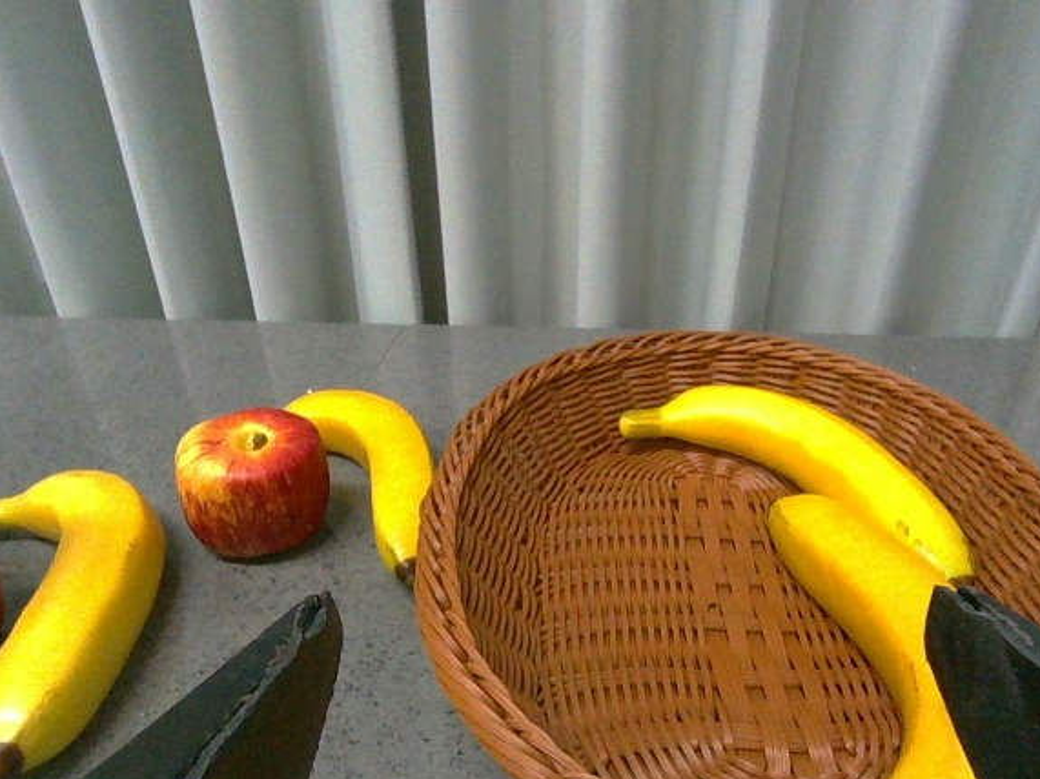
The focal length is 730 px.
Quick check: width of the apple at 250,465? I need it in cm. 6.8 cm
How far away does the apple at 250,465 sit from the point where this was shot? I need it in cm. 33.7 cm
